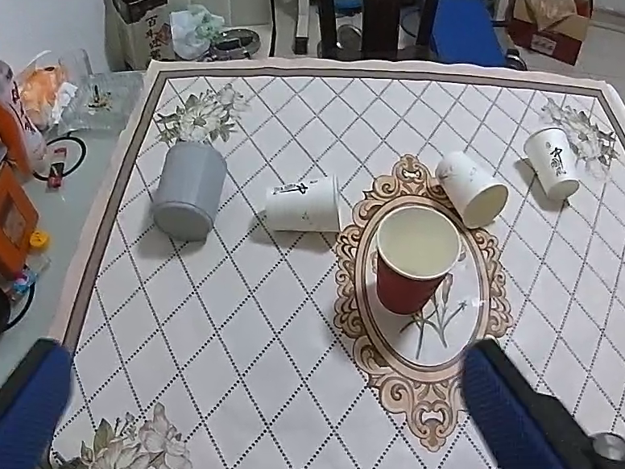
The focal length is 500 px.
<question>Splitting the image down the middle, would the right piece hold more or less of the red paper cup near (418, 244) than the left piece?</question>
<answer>more</answer>
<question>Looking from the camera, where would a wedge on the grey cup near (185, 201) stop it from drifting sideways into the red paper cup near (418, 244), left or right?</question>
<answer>right</answer>
